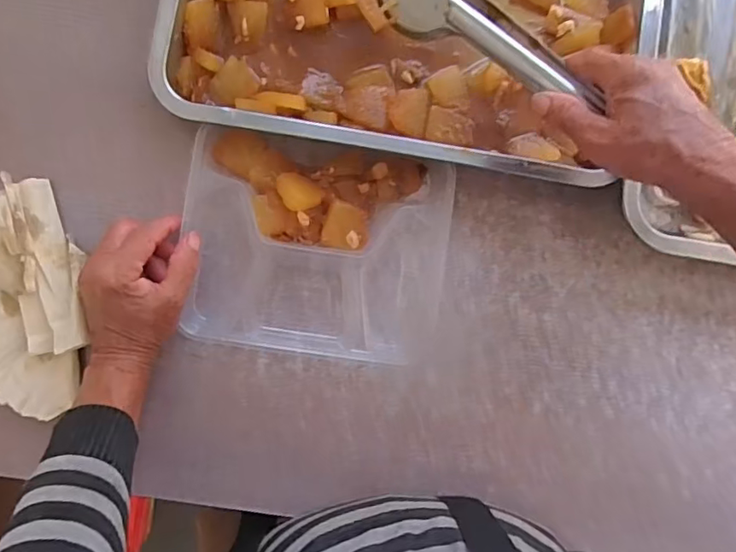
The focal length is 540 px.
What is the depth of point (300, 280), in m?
0.429
